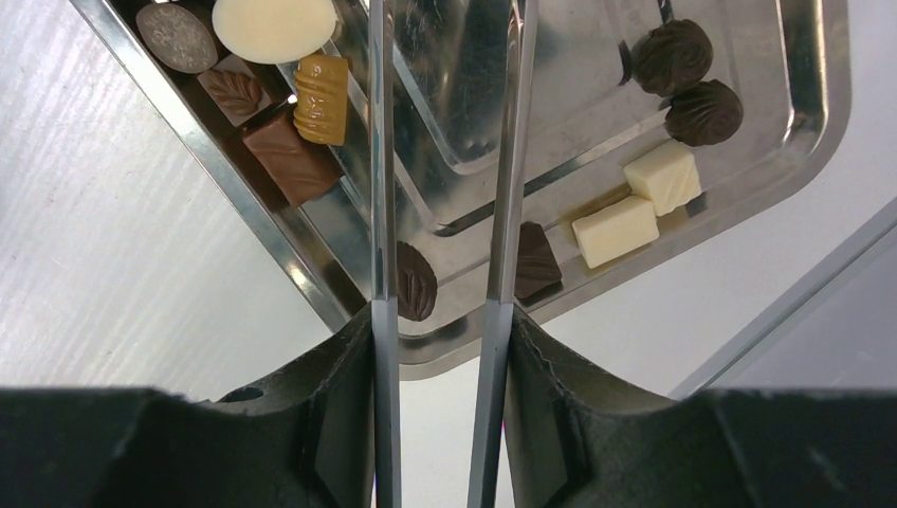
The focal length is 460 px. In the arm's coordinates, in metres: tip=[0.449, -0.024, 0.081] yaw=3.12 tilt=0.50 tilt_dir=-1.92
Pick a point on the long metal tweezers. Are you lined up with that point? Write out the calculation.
Long metal tweezers: at (490, 410)
Spot straight below the gripper: (416, 230)
Error right in the image ≈ 0.004 m
Error up in the image ≈ -0.001 m
Image right, in the arm's axes = (cos(yaw), sin(yaw)) = (cos(3.12), sin(3.12)) = (-1.000, 0.022)
Image up, in the arm's axes = (-sin(yaw), cos(yaw)) = (-0.022, -1.000)
Move = error right · image right + error up · image up = 0.004 · (-1.000, 0.022) + (-0.001) · (-0.022, -1.000) = (-0.004, 0.001) m
Target = tip + move = (0.449, -0.024) + (-0.004, 0.001) = (0.445, -0.023) m
Length of the move = √((-0.004)² + 0.001²) = 0.004 m
Lined up (within 0.02 m)? 0.004 < 0.02, so yes
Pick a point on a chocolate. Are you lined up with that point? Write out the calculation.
Chocolate: at (705, 115)
Spot straight below the gripper: (416, 230)
Error right in the image ≈ 0.122 m
Error up in the image ≈ 0.052 m
Image right, in the arm's axes = (cos(yaw), sin(yaw)) = (cos(3.12), sin(3.12)) = (-1.000, 0.022)
Image up, in the arm's axes = (-sin(yaw), cos(yaw)) = (-0.022, -1.000)
Move = error right · image right + error up · image up = 0.122 · (-1.000, 0.022) + 0.052 · (-0.022, -1.000) = (-0.123, -0.049) m
Target = tip + move = (0.449, -0.024) + (-0.123, -0.049) = (0.326, -0.073) m
Length of the move = √((-0.123)² + (-0.049)²) = 0.132 m
Lined up (within 0.02 m)? 0.132 ≥ 0.02, so no
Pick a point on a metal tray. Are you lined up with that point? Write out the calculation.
Metal tray: at (780, 37)
Spot straight below the gripper: (416, 230)
Error right in the image ≈ 0.161 m
Error up in the image ≈ 0.083 m
Image right, in the arm's axes = (cos(yaw), sin(yaw)) = (cos(3.12), sin(3.12)) = (-1.000, 0.022)
Image up, in the arm's axes = (-sin(yaw), cos(yaw)) = (-0.022, -1.000)
Move = error right · image right + error up · image up = 0.161 · (-1.000, 0.022) + 0.083 · (-0.022, -1.000) = (-0.163, -0.079) m
Target = tip + move = (0.449, -0.024) + (-0.163, -0.079) = (0.286, -0.103) m
Length of the move = √((-0.163)² + (-0.079)²) = 0.181 m
Lined up (within 0.02 m)? 0.181 ≥ 0.02, so no
